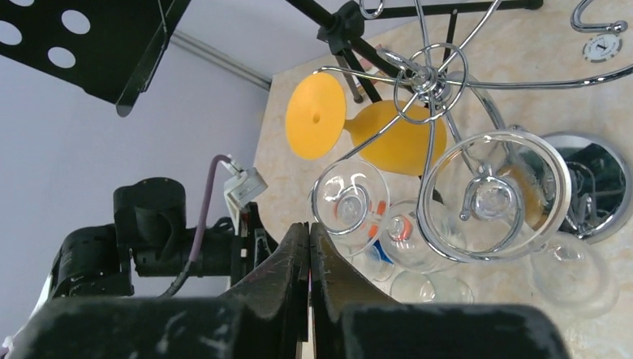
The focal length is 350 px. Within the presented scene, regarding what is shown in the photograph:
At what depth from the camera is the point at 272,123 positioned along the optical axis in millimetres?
1009

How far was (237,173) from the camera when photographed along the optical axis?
1.343 ft

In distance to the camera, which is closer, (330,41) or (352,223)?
(352,223)

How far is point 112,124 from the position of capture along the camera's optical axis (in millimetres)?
840

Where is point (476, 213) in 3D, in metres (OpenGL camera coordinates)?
(0.082, -0.017, -0.178)

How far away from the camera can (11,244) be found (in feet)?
2.354

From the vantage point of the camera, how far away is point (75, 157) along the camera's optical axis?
790mm

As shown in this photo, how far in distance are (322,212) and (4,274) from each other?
799mm

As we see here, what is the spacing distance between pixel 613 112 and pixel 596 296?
221mm

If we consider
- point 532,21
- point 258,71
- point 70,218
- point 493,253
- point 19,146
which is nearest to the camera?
point 493,253

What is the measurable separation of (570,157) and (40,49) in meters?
0.597

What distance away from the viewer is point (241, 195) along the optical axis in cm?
39.7

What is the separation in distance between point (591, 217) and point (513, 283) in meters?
0.124

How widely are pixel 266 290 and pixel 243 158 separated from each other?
101.9 centimetres

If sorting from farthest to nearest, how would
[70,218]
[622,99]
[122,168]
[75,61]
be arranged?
[122,168]
[70,218]
[622,99]
[75,61]

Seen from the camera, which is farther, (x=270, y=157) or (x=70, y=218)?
(x=270, y=157)

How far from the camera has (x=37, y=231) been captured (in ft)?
2.444

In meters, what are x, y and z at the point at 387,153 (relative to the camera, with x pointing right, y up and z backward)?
(0.071, 0.026, -0.351)

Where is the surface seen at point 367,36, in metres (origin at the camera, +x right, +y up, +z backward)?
(0.114, 0.322, -0.786)

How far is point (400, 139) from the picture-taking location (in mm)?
348

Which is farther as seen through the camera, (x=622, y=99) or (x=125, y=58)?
(x=622, y=99)

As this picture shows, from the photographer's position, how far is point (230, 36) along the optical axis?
2.974 feet

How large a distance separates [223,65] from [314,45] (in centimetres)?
29.8
